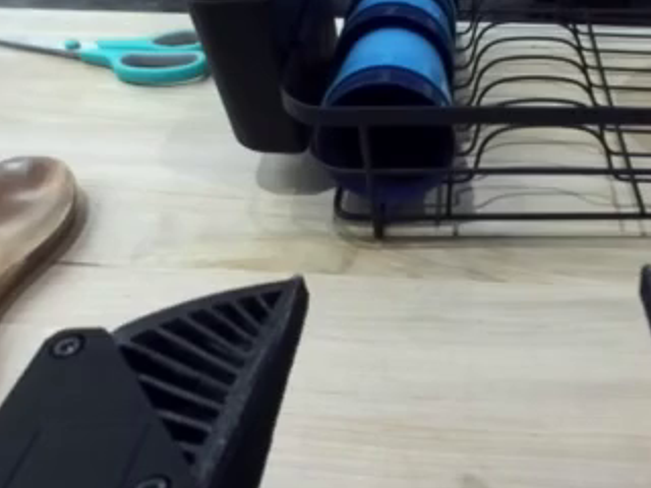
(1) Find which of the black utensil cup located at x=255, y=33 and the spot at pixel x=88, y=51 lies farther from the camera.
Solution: The spot at pixel x=88, y=51 is the farther one.
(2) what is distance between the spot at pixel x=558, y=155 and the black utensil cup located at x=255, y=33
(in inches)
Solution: They're about 8.4 inches apart.
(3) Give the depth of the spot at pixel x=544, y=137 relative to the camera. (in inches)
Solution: Roughly 19.3 inches from the viewpoint.
